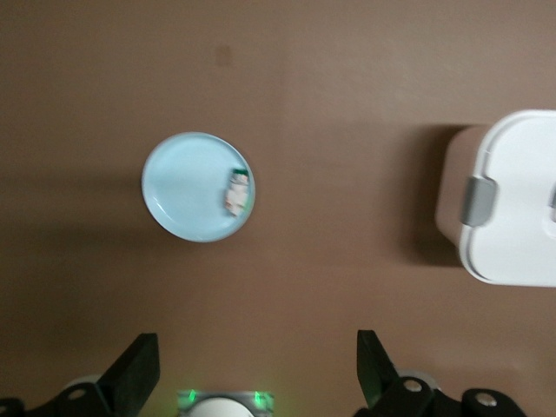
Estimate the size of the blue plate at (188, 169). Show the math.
Real size ≈ 19.1 cm
Edge pixels: (157, 146), (239, 228)
Size in the image = √((239 − 157)² + (228 − 146)²) = 116 px
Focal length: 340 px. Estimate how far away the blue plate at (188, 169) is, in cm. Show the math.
Depth = focal length × real size / size in the image = 340 × 19.1 / 116 = 56.0 cm
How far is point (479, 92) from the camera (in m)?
0.553
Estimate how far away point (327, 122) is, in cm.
55.9
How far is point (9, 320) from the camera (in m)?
0.636
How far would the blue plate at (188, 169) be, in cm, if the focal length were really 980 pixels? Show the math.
Depth = focal length × real size / size in the image = 980 × 19.1 / 116 = 161.4 cm
